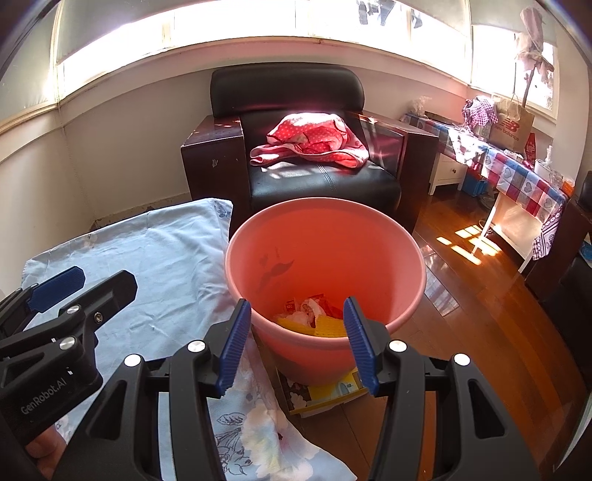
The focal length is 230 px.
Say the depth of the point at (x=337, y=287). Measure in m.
0.401

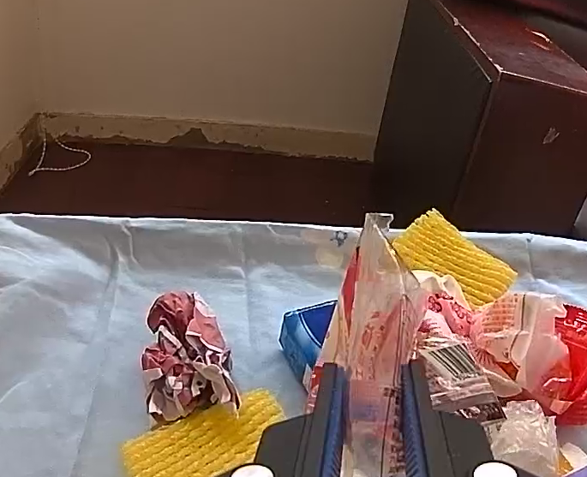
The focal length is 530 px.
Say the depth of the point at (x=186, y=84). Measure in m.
1.319

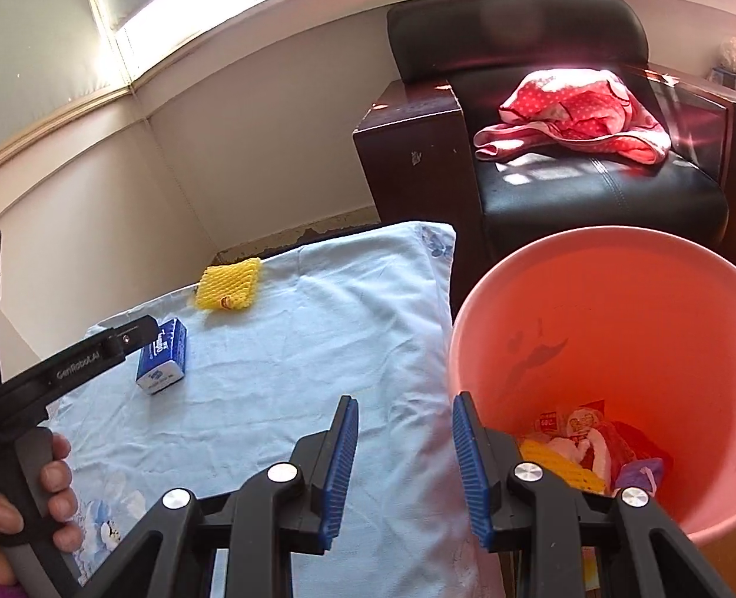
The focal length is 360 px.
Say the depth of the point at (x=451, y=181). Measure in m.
0.567

